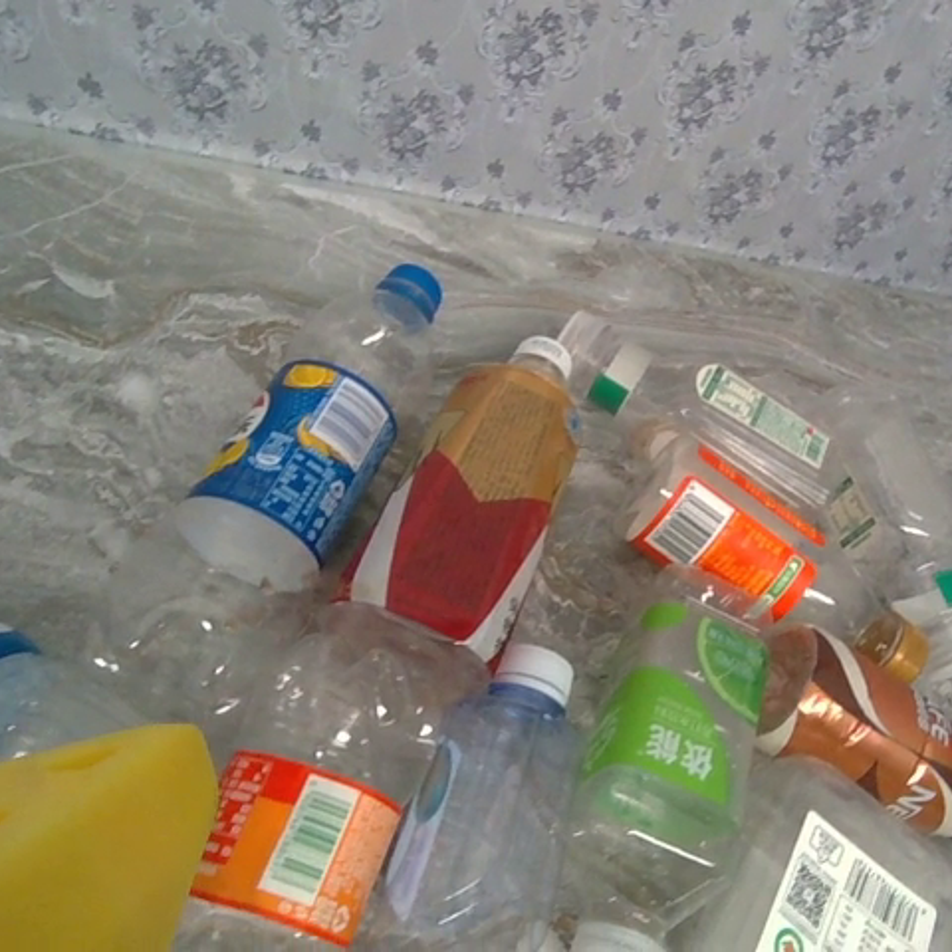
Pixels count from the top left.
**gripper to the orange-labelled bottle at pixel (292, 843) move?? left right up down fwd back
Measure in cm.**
left: 9 centimetres, then down: 12 centimetres, then forward: 9 centimetres

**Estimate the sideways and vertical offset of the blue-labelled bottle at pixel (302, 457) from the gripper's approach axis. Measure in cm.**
left: 11 centimetres, then down: 5 centimetres

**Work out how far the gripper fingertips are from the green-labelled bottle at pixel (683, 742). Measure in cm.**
20 centimetres

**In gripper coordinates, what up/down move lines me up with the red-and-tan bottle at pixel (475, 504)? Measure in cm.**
down: 7 centimetres

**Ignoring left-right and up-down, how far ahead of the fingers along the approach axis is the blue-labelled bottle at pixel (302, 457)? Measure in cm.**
20 centimetres

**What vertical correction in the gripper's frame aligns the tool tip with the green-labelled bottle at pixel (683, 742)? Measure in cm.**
down: 14 centimetres

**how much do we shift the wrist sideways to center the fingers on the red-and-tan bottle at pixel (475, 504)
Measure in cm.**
left: 4 centimetres

